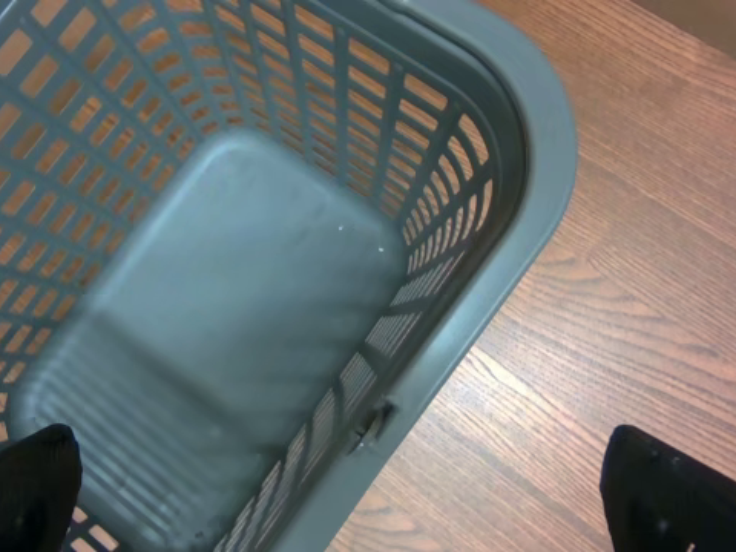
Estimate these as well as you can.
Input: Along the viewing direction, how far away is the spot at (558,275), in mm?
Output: approximately 477 mm
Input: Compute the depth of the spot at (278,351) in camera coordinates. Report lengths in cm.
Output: approximately 44.6 cm
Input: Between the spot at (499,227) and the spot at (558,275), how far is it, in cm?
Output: approximately 29.8 cm
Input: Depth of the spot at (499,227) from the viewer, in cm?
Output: approximately 20.7 cm
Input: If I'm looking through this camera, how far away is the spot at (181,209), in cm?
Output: approximately 46.2 cm
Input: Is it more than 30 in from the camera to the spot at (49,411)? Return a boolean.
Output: false
